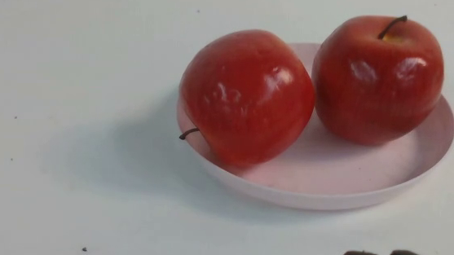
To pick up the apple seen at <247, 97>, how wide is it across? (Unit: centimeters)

6.9 centimeters

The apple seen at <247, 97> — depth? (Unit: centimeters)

26.5 centimeters

